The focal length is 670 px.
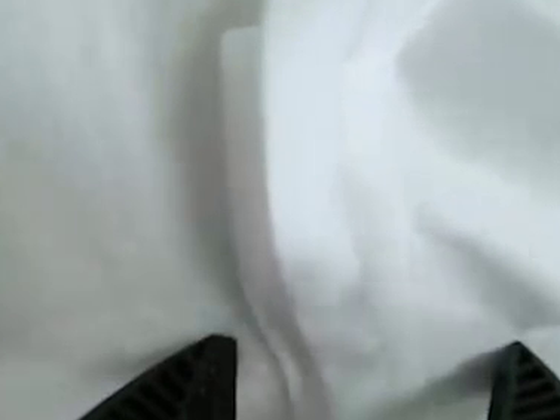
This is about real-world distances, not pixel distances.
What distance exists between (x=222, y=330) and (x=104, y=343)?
20 mm

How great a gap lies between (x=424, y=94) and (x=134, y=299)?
0.199 feet

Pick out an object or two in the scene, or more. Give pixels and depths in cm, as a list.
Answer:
- white shirt [505, 125]: 12.3 cm

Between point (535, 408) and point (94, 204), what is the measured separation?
76 mm

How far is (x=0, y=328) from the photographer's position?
0.111 metres

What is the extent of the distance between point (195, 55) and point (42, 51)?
0.82 inches

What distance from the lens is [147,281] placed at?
0.110 metres

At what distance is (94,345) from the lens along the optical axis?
114 mm

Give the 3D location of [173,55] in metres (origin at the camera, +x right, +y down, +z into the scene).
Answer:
(-0.015, -0.021, 0.095)

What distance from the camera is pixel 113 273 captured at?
0.108m

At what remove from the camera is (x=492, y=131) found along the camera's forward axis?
0.123 m

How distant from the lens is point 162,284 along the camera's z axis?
0.362 feet

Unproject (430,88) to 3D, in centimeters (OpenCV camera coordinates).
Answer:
(2.6, -2.1, 11.8)

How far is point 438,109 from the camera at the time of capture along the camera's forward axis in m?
0.120

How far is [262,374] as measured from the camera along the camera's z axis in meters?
0.123
